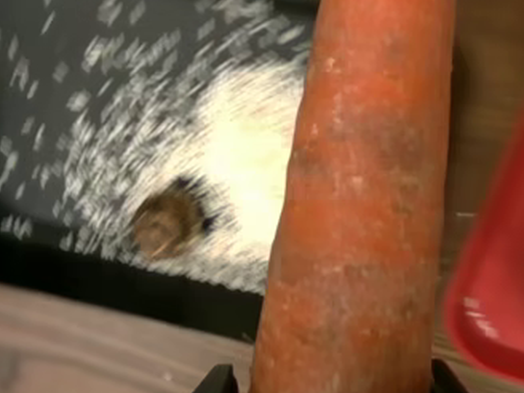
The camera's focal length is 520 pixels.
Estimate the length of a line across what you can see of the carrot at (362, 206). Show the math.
Real size: about 2.8 cm
Opposite edges: (285, 202), (441, 211)
Size in the image = sqrt((441 - 285)^2 + (211 - 202)^2) = 156 px
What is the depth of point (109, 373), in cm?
36.3
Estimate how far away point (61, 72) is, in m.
0.290
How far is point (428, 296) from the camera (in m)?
0.088
